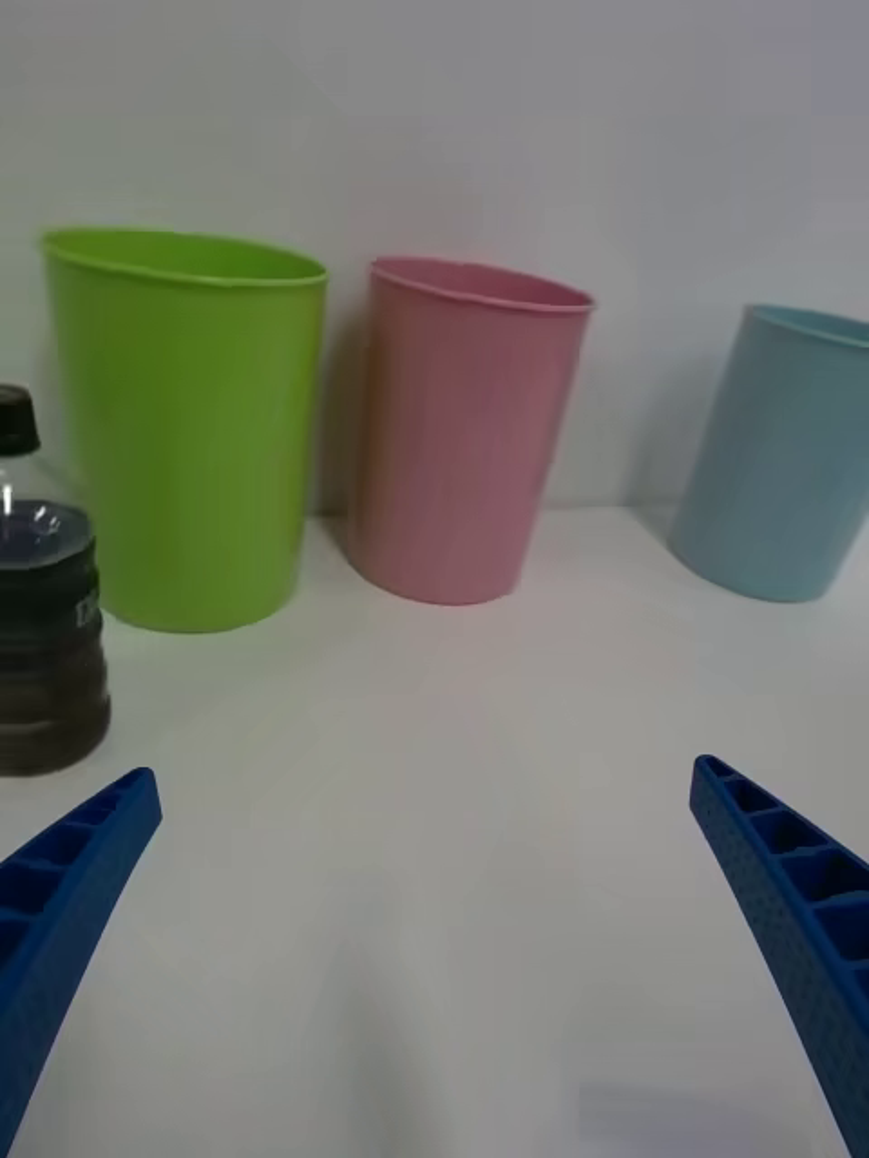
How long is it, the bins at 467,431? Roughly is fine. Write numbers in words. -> Twenty-seven centimetres
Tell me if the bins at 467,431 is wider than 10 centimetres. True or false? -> True
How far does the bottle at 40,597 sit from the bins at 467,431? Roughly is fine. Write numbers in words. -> Twenty-eight centimetres
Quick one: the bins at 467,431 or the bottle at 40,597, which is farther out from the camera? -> The bins
